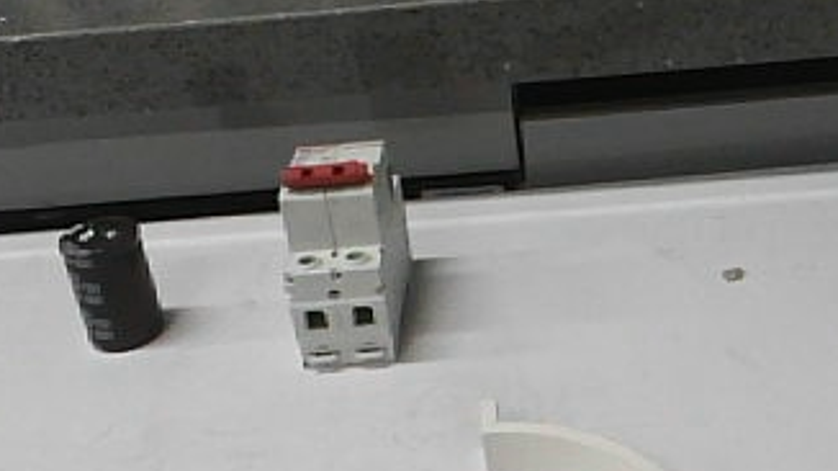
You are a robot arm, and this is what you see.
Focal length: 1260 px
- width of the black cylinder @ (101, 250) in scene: 2.8 cm
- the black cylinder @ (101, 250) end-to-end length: 5.2 cm
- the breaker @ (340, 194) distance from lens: 45.6 cm
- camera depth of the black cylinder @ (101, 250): 48.4 cm
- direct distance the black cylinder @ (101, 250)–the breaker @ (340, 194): 10.0 cm
